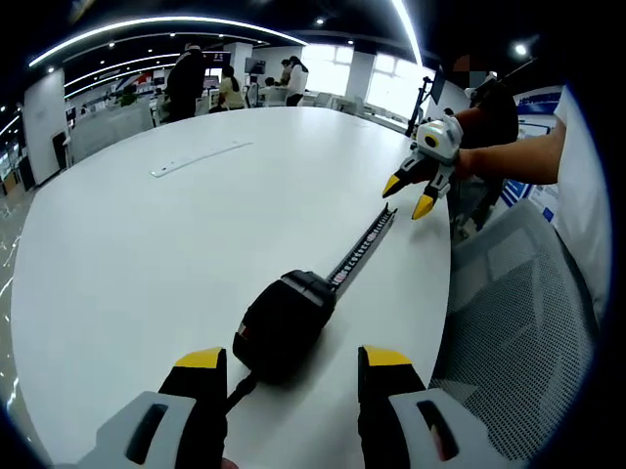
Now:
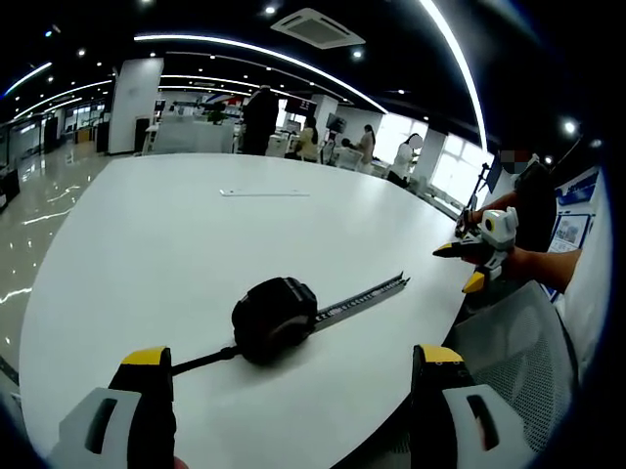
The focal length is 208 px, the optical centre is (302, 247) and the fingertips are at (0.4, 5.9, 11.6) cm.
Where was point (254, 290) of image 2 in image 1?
[252, 310]
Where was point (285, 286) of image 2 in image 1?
[291, 292]
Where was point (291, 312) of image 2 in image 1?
[310, 319]
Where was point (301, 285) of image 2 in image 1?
[310, 279]
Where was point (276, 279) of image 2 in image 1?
[275, 285]
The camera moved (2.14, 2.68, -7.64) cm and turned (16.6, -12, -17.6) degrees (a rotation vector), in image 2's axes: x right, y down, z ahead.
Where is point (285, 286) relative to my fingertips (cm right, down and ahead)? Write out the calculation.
Match in image 1: (291, 292)
Lens distortion: small
With the camera's turn undone = (291, 292) rotated by (-16.6, 12, 17.6) degrees = (311, 362)
Disparity in y = 362 - 286 = 76 px
Pixels from centre = 362 - 247 = 115 px
Depth = (focal length * move down - pixels from centre * move ahead) / disparity = (208 * 2.68 - 115 * (-7.64)) / 76 = (557.44 - (-878.6)) / 76 = 1436.04 / 76 = 18.9 cm
Right of the camera: about -1.6 cm
Down from the camera: about 3.7 cm
Offset = (right, down, depth) - fingertips = (-1.6, 3.7, 18.9) - (0.4, 5.9, 11.6) = (-2.0, -2.2, 7.3) cm
Would closing now pinch that exact spot? no
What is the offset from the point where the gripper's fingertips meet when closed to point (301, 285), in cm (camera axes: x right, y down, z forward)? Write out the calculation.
Match in image 1: (310, 279)
Lens distortion: small
With the camera's turn undone = (310, 279) rotated by (-16.6, 12, 17.6) degrees = (336, 355)
Disparity in y = 355 - 285 = 70 px
Pixels from centre = 355 - 247 = 108 px
Depth = (focal length * move down - pixels from centre * move ahead) / disparity = (208 * 2.68 - 108 * (-7.64)) / 70 = (557.44 - (-825.12)) / 70 = 1382.56 / 70 = 19.8 cm
Right of the camera = (x - centre x) * depth / focal length = (301 - 302) * 19.8 / 208 = -0.1 cm
Down from the camera = (y - centre y) * depth / focal length = (285 - 247) * 19.8 / 208 = 3.6 cm
Offset = (right, down, depth) - fingertips = (-0.1, 3.6, 19.8) - (0.4, 5.9, 11.6) = (-0.5, -2.3, 8.2) cm
Would closing now pinch that exact spot? no
